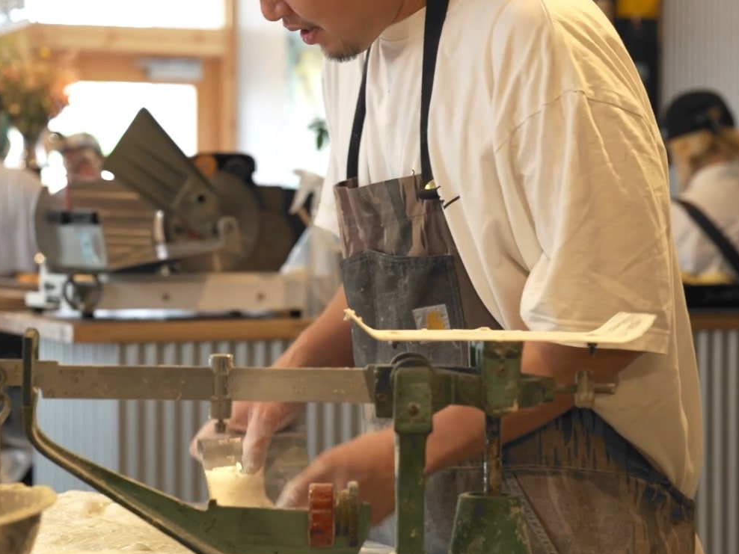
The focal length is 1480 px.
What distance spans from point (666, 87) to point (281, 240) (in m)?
2.76

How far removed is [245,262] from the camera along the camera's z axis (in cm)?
368

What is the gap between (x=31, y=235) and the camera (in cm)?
537

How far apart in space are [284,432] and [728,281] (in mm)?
2514

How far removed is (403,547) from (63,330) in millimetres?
2418

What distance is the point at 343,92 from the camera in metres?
1.93

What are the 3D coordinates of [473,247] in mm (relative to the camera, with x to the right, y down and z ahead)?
(116, -33, 1651)

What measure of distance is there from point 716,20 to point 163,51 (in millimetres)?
5417

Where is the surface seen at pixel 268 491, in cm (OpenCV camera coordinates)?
(-11, 24, 168)

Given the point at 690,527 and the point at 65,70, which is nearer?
the point at 690,527

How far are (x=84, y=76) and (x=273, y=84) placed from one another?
140 cm

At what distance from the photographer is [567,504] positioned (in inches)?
65.5

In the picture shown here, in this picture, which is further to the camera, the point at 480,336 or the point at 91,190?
the point at 91,190

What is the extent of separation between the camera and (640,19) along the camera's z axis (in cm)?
594

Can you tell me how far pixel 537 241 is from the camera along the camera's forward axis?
5.08 feet

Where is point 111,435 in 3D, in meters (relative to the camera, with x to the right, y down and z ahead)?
(-0.59, 0.36, 3.40)

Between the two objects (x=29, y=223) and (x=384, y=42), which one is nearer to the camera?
(x=384, y=42)

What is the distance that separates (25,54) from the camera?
252 inches

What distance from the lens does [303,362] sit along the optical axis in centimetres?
195

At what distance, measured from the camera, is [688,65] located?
19.3 feet

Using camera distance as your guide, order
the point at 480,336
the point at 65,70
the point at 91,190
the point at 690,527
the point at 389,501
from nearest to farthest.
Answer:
the point at 480,336, the point at 389,501, the point at 690,527, the point at 91,190, the point at 65,70

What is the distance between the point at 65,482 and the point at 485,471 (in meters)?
2.47

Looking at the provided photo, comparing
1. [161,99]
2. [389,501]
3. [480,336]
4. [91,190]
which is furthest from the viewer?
[161,99]
